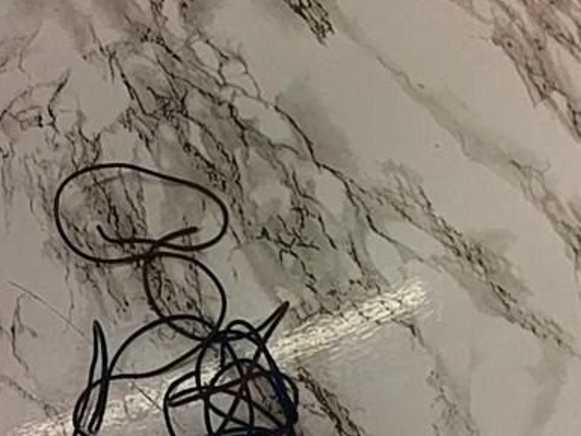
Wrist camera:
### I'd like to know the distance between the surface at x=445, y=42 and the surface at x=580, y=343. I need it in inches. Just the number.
6.8

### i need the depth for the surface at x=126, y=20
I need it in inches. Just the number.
10.0

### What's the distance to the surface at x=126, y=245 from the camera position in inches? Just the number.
8.6

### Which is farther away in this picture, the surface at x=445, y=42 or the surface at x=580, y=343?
surface at x=445, y=42

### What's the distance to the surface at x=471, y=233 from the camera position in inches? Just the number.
9.2

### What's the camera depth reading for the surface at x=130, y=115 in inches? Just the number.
9.4

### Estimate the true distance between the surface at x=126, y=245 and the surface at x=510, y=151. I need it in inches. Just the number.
7.6

